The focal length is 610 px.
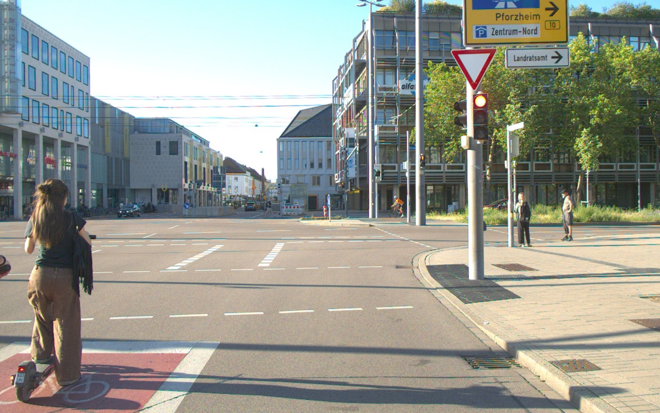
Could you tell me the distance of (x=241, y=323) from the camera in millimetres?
7473

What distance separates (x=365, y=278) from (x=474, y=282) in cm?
203

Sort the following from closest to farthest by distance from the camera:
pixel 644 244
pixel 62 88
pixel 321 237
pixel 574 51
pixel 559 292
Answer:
pixel 559 292 → pixel 574 51 → pixel 644 244 → pixel 321 237 → pixel 62 88

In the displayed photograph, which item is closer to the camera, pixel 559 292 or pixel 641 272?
pixel 559 292

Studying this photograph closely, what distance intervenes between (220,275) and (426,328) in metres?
5.61

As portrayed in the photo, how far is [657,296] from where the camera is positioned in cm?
871

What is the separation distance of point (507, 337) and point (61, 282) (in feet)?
14.8

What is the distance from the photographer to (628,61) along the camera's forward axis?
178ft

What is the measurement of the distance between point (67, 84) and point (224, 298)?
78423mm

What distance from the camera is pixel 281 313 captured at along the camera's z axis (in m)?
8.15

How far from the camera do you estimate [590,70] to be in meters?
68.8

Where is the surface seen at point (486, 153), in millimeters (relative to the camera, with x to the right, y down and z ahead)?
(18950, -6118, 73485)

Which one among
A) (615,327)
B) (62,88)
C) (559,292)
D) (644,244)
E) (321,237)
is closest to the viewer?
(615,327)

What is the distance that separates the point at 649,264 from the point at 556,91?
198 ft

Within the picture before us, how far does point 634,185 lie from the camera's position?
7255 centimetres

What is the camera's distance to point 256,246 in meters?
19.0

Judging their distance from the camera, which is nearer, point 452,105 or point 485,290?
point 485,290

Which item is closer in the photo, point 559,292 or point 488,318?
point 488,318

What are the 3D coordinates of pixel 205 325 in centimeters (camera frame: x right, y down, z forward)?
(-147, 134, 730)

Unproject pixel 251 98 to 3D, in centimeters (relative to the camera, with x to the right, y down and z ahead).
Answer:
(-433, -569, 3395)

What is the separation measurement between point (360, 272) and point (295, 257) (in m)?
3.38

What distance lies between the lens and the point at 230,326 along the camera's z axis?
733 centimetres

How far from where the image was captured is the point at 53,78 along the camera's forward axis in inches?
2957
